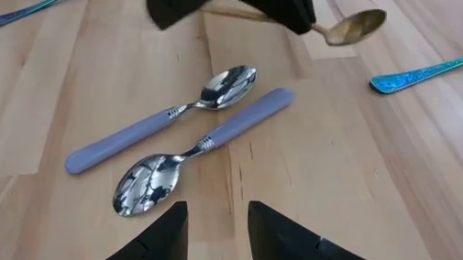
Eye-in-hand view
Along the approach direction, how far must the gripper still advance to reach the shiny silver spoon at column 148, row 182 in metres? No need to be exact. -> 0.09 m ahead.
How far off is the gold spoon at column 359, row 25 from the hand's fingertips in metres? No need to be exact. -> Close to 0.18 m.
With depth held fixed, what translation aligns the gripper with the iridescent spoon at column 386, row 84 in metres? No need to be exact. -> Roughly 0.15 m to the right and 0.03 m up.
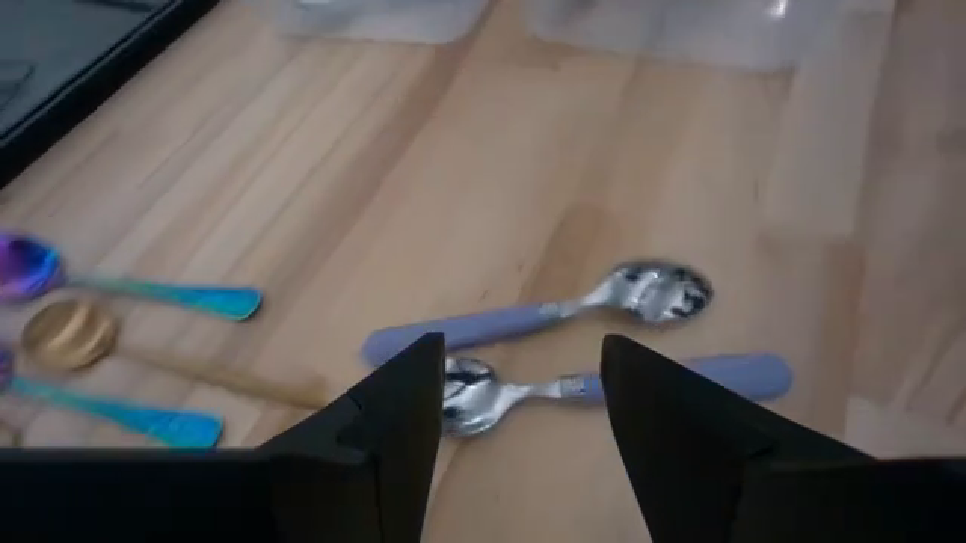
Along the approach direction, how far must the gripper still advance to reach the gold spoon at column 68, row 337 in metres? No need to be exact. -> 0.12 m ahead.
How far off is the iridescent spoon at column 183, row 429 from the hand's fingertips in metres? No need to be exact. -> Close to 0.19 m.
